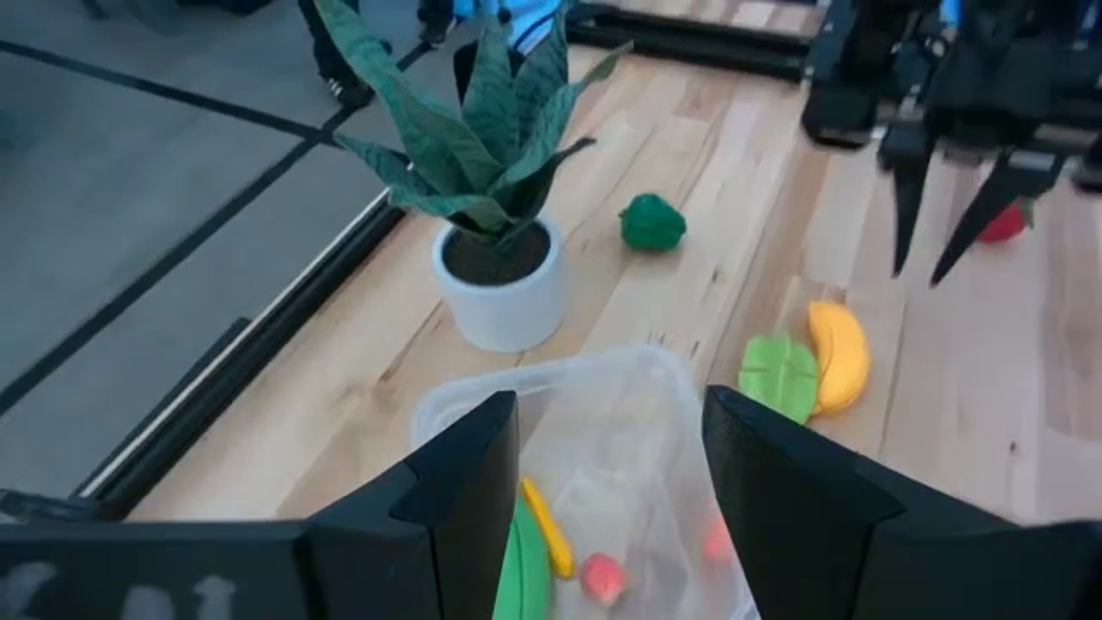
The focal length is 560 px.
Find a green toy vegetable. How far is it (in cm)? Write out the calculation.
Position in the image: (651, 223)
Opposite edges: (629, 207), (674, 246)
Apparent size = sqrt((674 - 629)**2 + (246 - 207)**2) = 60 px
True size ~ 5.2 cm
Distance = focal length * true size / apparent size = 560 * 5.2 / 60 = 48.5 cm
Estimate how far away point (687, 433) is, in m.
0.33
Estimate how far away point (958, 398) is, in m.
0.39
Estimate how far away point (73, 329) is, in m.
1.66
